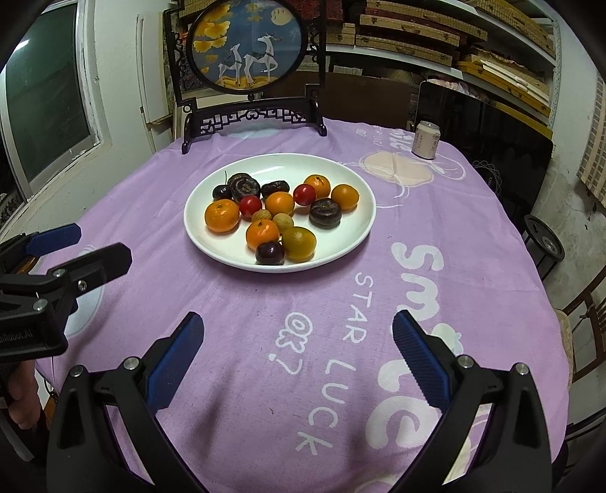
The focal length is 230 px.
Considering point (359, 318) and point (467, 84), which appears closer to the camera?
point (359, 318)

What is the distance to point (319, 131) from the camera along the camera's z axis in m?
0.583

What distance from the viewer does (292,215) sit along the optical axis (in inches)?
12.30

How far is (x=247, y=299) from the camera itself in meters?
0.228

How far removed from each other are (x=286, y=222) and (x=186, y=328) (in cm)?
19.4

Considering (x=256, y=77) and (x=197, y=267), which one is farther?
(x=256, y=77)

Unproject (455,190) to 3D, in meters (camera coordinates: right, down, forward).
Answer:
(0.312, -0.115, 0.382)

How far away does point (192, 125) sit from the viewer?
529mm

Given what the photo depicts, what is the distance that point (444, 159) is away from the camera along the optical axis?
49.6cm

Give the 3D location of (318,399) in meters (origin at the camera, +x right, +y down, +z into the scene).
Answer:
(0.015, 0.123, 0.160)

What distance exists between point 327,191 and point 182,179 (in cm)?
29.5

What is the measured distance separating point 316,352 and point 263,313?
0.205 feet

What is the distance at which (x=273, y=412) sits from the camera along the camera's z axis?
5.94 inches

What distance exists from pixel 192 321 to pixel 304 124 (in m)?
0.666

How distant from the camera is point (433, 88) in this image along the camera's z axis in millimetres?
803

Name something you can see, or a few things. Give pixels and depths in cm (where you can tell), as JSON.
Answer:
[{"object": "white oval plate", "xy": [288, 161], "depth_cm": 38.6}, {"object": "drink can", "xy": [426, 139], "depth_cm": 46.2}, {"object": "dark plum", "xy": [270, 253], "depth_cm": 23.1}, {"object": "black-framed round deer screen", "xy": [250, 46]}]

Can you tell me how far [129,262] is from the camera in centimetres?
10.4

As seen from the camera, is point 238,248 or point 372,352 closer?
point 372,352
